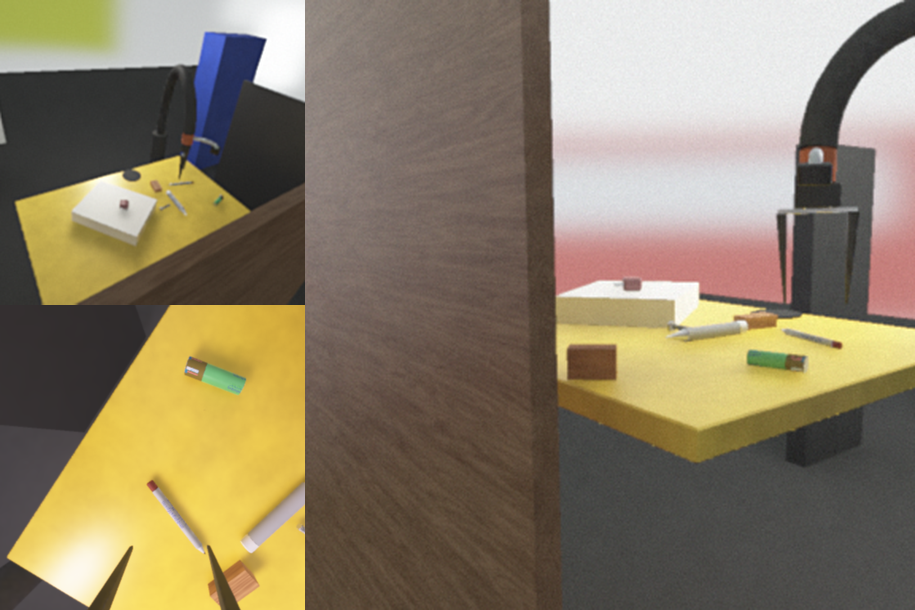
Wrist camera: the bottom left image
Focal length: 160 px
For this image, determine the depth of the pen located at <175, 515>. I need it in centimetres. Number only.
19.7
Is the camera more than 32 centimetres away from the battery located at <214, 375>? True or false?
false
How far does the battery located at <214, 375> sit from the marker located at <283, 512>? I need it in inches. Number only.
6.9
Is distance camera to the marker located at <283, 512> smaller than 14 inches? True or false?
true
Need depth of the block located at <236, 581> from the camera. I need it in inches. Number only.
7.1
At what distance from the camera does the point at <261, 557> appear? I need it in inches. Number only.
7.4
